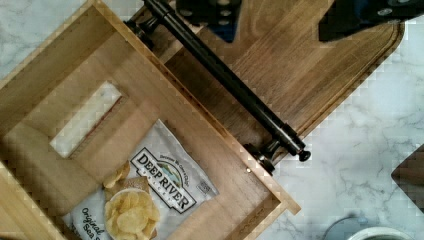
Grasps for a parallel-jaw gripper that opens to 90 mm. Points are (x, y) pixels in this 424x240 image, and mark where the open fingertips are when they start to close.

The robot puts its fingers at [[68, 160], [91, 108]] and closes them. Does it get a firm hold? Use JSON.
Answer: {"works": false, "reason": "finger_hits_object"}

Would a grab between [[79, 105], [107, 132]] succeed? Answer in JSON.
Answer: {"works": true}

